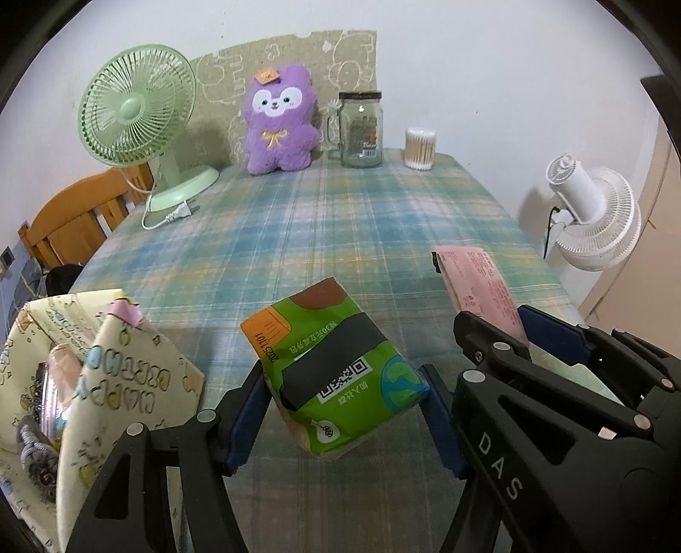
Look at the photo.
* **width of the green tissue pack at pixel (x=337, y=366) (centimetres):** 5
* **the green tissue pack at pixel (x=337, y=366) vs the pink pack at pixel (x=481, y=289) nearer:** green tissue pack
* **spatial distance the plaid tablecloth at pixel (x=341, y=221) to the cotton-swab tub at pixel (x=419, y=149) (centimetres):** 23
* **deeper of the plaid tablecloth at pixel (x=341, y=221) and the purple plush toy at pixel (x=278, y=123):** purple plush toy
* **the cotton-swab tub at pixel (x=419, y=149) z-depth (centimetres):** 39
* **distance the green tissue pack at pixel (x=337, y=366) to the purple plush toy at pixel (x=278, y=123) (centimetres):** 43
